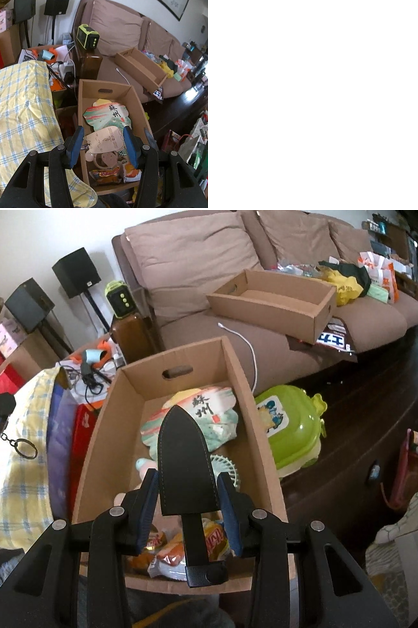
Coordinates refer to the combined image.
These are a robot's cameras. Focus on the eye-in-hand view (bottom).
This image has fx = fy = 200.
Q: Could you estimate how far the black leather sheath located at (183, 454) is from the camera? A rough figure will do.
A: Roughly 13 centimetres
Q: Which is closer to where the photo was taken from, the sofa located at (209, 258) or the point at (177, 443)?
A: The point at (177, 443)
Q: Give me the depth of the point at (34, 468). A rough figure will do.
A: Roughly 18 centimetres
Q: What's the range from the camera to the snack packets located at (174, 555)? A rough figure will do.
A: Roughly 15 centimetres
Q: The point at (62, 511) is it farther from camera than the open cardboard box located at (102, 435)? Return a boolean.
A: False
